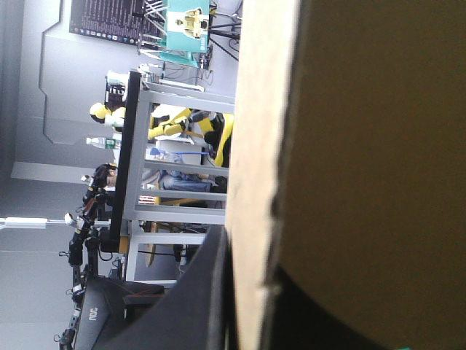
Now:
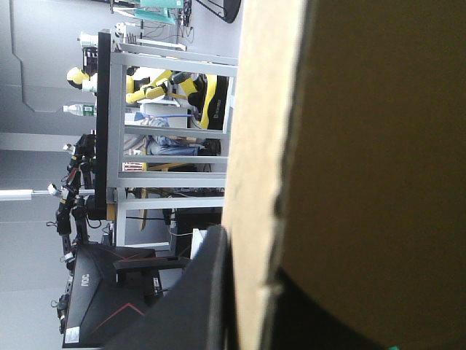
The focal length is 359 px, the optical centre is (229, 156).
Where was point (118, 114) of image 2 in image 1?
[140, 148]
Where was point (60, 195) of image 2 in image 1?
[75, 225]
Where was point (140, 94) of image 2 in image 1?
[158, 130]
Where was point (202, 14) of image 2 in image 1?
[223, 59]
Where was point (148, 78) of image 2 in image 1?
[167, 116]
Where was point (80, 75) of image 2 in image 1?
[103, 110]
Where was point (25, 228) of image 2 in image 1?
[33, 258]
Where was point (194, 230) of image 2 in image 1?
hidden
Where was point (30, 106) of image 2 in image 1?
[50, 137]
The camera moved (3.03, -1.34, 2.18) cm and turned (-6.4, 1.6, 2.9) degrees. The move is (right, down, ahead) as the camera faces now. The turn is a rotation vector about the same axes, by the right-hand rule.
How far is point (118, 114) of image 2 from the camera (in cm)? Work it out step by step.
Match in image 1: (140, 148)
Lens distortion: small
Corrected for the turn = (140, 148) rotated by (6.4, -1.6, -2.9) degrees = (127, 112)
Parallax in x = 127 − 118 = 9 px, too small to triangulate
Depth by eye ≈ 159.5 cm
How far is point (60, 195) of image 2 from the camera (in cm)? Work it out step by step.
Match in image 1: (75, 225)
Lens distortion: small
Corrected for the turn = (75, 225) rotated by (6.4, -1.6, -2.9) degrees = (68, 193)
Parallax in x = 68 − 60 = 8 px, too small to triangulate
Depth by eye ≈ 169.8 cm
